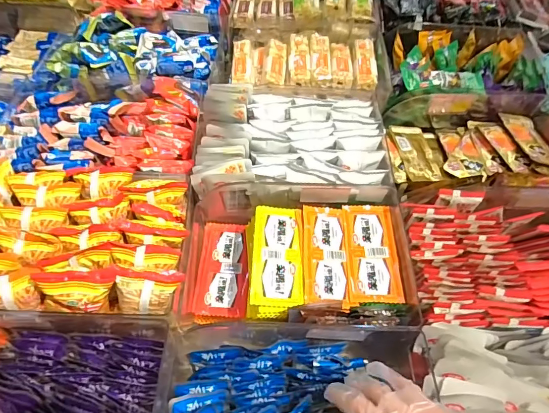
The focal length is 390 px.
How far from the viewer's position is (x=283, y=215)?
54.1 centimetres

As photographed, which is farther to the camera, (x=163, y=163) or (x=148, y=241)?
(x=163, y=163)

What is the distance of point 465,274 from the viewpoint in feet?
1.595

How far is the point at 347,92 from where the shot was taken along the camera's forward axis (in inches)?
27.57

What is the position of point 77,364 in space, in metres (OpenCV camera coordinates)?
(-0.232, 0.185, 0.455)

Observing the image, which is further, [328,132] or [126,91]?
[126,91]

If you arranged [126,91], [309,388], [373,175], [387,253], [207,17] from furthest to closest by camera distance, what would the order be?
[207,17] > [126,91] > [373,175] > [387,253] > [309,388]

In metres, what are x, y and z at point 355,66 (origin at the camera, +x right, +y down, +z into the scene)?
(0.149, -0.257, 0.714)

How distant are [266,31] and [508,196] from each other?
0.554m

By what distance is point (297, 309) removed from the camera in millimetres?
456

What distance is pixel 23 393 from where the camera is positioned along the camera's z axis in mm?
431

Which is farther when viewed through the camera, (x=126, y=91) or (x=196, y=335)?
(x=126, y=91)

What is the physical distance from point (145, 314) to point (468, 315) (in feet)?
1.221

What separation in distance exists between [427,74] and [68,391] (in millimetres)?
711

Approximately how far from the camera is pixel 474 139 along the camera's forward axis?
2.201 feet

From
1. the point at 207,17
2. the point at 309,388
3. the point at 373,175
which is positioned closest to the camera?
the point at 309,388

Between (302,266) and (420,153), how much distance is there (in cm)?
31.4

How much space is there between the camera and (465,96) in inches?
26.01

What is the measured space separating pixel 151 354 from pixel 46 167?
0.293 m

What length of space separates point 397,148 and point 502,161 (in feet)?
0.549

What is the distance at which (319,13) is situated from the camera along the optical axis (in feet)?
2.550

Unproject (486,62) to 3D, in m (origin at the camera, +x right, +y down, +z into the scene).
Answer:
(0.398, -0.270, 0.727)

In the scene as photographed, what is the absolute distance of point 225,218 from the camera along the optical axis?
2.024 ft
